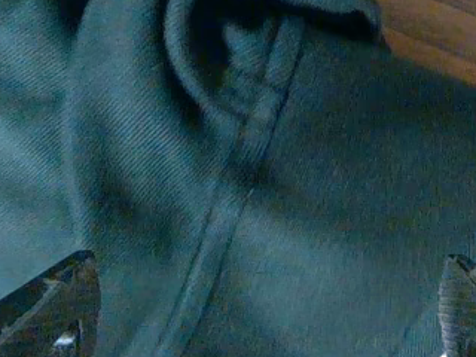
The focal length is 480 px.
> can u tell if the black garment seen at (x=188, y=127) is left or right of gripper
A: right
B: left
B: left
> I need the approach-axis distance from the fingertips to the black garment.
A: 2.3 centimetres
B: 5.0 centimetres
B: 5.0 centimetres
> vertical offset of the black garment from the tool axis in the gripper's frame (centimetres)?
Up: 1.2 centimetres
